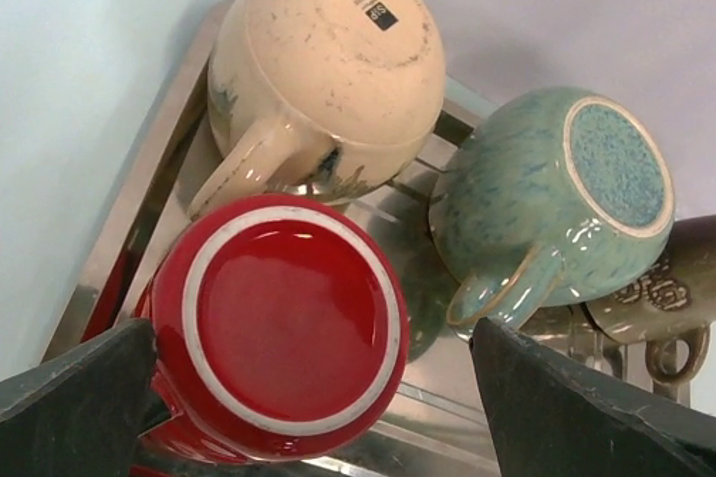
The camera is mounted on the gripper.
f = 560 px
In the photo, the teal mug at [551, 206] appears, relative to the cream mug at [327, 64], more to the right.
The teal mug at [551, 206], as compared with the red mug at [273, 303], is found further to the right in the image.
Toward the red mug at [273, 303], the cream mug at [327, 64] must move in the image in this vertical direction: down.
